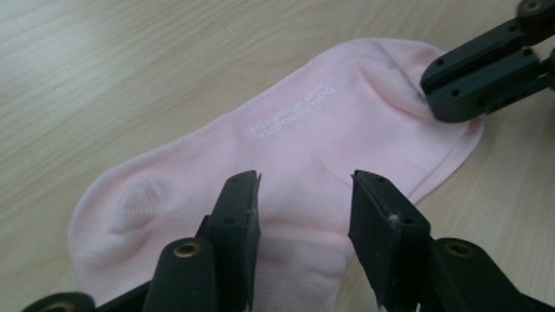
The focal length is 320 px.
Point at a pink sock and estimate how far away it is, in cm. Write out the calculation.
Position in the image: (340, 120)
Opposite edges: (230, 112), (334, 301)
Apparent span = √((334 - 230)² + (301 - 112)²) = 216 px
Actual span ≈ 9.3 cm
Distance = focal length × actual span / apparent span = 320 × 9.3 / 216 = 13.8 cm
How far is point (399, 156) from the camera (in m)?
0.145
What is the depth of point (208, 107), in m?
0.156
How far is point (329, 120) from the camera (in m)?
0.149
